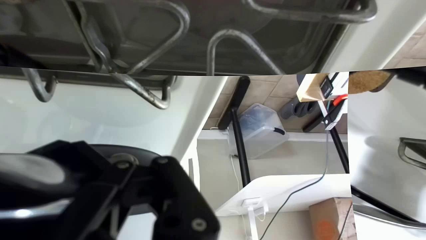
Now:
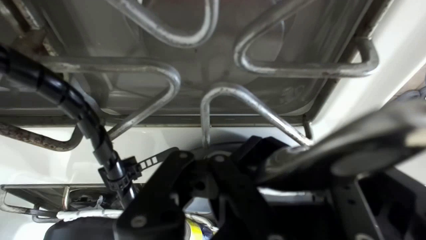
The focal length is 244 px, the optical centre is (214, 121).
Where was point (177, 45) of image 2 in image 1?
out of view
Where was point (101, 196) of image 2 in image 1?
hidden
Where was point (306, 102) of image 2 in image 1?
[309, 64]
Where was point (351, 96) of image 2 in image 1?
[351, 56]
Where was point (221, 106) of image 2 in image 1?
[224, 63]
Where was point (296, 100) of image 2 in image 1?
[298, 61]
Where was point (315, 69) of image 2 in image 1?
[315, 12]
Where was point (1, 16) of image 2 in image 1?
out of view
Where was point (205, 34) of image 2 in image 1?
out of view
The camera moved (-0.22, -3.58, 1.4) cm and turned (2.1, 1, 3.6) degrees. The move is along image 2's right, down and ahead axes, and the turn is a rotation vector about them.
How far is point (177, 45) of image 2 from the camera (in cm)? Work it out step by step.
Same point in image 1: out of view, so can't triangulate
Depth by eye ≈ 12.1 cm
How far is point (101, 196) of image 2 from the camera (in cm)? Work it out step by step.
Same point in image 1: hidden, so can't triangulate
Depth by eye ≈ 43.8 cm
